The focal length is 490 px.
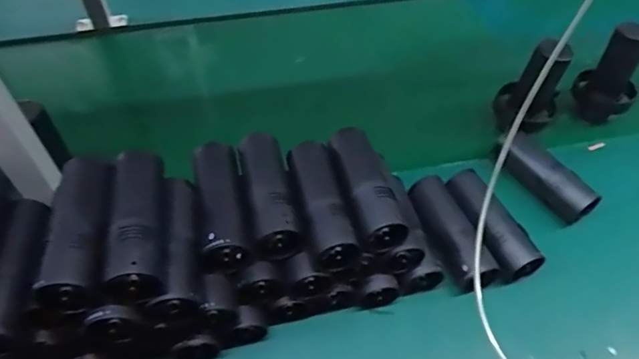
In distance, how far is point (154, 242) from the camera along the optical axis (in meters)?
0.492

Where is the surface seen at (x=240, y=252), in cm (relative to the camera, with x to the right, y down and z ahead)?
(-8.6, 7.9, 53.5)

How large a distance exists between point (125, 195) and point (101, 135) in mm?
523

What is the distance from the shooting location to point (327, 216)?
53.4cm

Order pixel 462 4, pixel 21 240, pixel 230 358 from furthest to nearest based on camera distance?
1. pixel 462 4
2. pixel 230 358
3. pixel 21 240

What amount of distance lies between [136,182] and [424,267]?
0.354 meters

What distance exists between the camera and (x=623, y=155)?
808mm

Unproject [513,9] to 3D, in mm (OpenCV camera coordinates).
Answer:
(448, -395, 1143)

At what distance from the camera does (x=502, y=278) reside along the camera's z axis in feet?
2.113

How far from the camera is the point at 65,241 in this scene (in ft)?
1.529

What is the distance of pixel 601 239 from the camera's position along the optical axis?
0.722m

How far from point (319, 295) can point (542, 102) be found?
1.563ft

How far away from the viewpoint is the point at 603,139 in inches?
33.74

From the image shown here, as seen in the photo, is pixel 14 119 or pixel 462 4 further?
pixel 462 4

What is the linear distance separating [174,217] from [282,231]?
125mm

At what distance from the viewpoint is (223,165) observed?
615 mm

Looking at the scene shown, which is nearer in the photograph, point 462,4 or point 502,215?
point 502,215

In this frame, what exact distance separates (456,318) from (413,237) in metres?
0.142

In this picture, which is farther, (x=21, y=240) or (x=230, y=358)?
(x=230, y=358)

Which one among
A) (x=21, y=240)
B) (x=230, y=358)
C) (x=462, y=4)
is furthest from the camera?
(x=462, y=4)

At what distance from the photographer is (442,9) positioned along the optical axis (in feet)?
4.089

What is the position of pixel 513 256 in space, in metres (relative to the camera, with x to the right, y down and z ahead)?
(0.246, 0.098, 0.626)

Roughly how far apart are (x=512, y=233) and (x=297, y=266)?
11.35 inches
